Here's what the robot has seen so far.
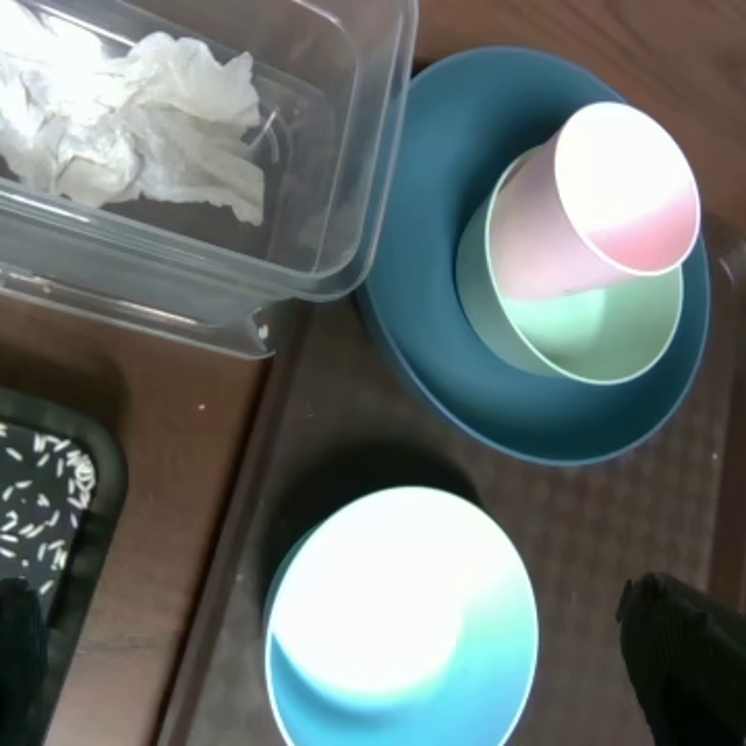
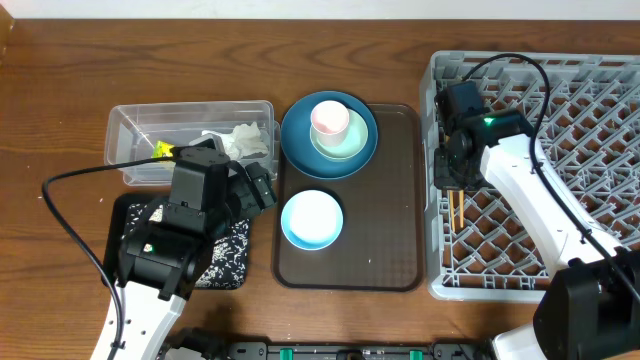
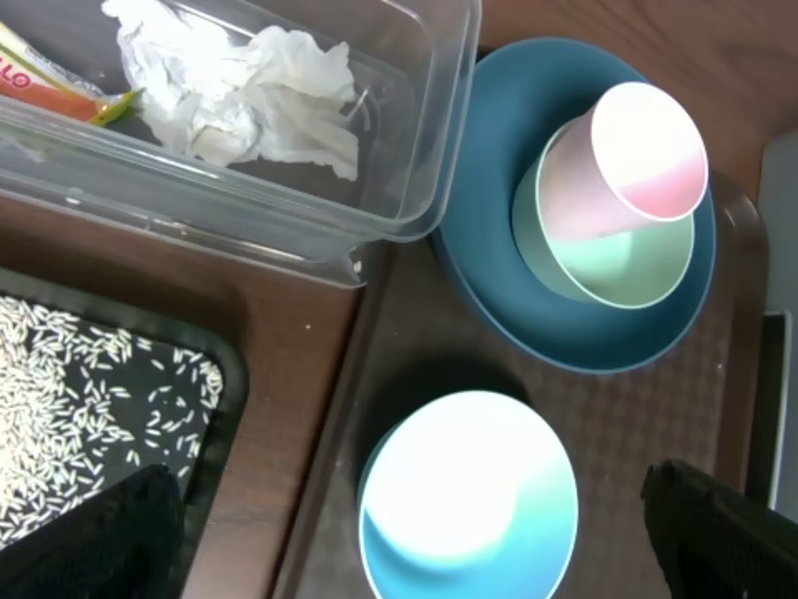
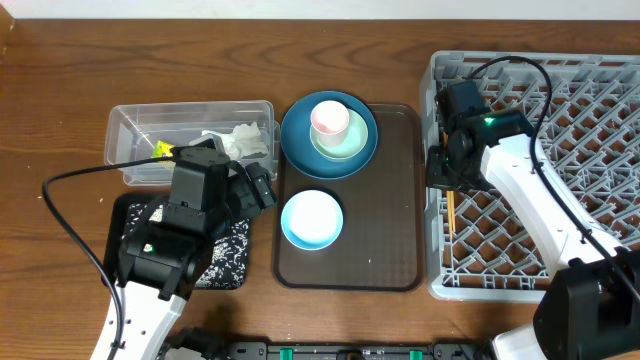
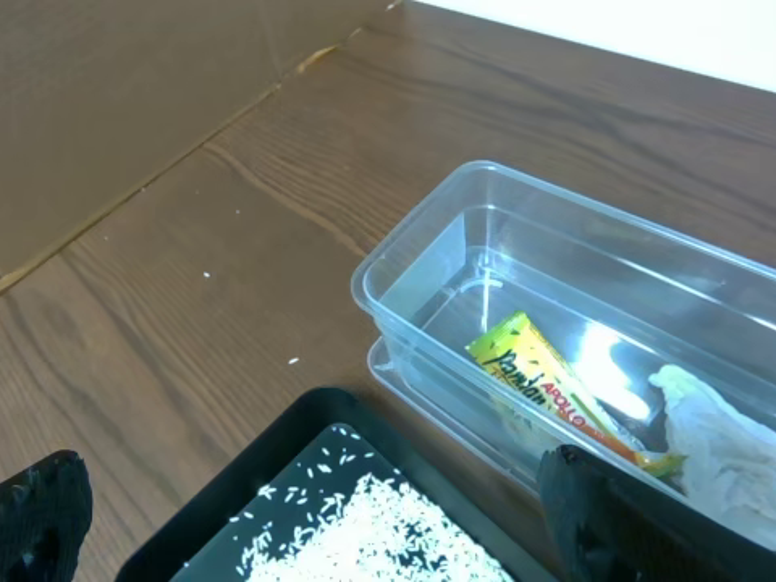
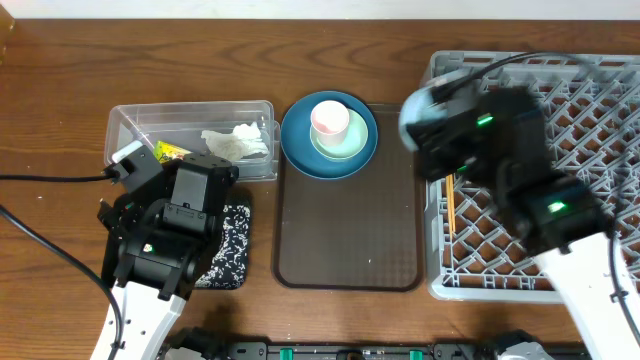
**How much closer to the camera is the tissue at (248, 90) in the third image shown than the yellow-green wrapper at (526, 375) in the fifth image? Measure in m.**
0.066 metres

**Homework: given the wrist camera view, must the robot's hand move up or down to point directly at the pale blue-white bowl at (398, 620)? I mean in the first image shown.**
down

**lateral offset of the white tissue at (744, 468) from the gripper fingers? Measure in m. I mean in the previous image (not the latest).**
0.224 metres right

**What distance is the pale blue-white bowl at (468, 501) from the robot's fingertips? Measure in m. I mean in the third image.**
0.231 metres

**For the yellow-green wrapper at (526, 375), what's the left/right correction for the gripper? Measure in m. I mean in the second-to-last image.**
0.138 metres right

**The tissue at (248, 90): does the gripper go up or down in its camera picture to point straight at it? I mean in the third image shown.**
up

